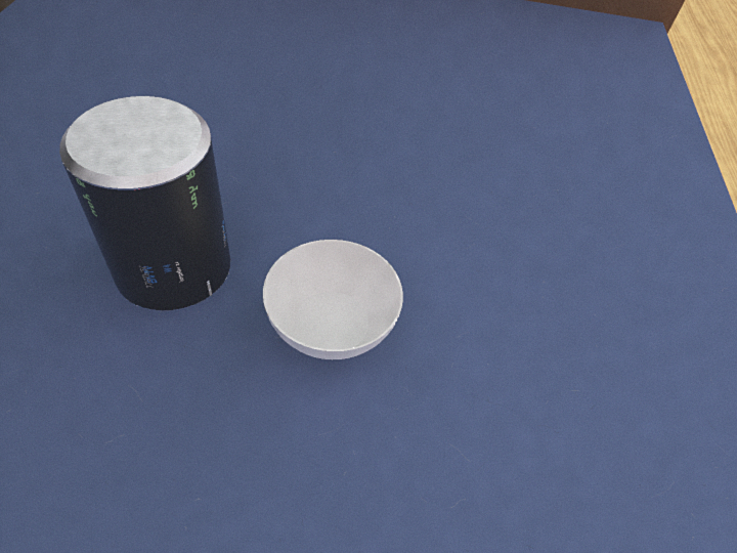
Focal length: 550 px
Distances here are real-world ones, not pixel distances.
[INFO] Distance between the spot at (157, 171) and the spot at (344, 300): 14.0 cm
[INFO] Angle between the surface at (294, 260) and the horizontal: 75 deg
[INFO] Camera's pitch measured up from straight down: 39 deg
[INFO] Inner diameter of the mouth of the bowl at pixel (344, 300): 7.9 cm
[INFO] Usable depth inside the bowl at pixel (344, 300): 3.1 cm
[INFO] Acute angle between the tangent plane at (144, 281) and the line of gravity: 0 deg
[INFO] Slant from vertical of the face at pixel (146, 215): 0 deg
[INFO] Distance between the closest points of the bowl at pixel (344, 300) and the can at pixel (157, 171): 3.6 cm
